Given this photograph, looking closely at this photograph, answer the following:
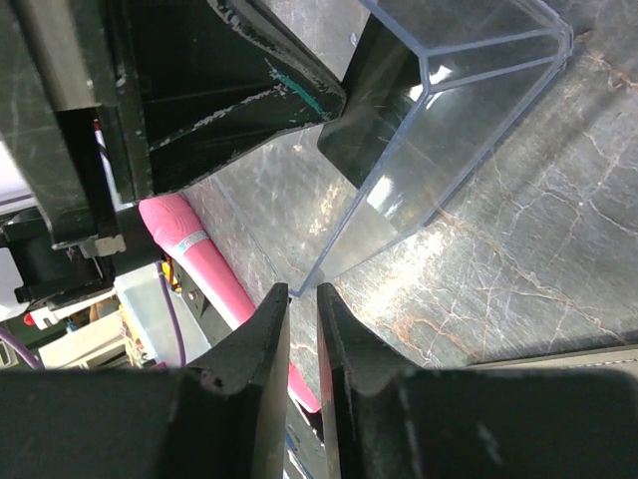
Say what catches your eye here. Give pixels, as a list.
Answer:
- clear box (446, 129)

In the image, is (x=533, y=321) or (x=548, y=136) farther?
(x=533, y=321)

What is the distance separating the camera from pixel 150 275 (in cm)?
59.9

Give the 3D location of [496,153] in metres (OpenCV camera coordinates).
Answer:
(0.057, -0.028, 0.140)

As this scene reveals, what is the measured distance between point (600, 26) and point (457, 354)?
13.0 cm

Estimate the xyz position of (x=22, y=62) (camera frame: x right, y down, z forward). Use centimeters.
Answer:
(-4.8, -2.9, 6.8)

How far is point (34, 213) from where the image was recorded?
384 mm

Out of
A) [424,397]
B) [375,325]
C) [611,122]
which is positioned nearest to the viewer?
[424,397]

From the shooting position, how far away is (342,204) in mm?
212

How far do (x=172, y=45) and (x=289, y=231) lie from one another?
6.44 inches

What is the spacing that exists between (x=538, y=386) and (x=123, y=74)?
0.089 m

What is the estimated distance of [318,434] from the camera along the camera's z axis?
334 mm

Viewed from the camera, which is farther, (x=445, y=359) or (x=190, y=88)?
(x=445, y=359)

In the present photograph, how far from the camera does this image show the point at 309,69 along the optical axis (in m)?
0.133

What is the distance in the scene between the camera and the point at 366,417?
45mm

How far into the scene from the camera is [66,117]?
8.8 cm

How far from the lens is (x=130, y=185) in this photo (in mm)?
117

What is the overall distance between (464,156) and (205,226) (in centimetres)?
27.1
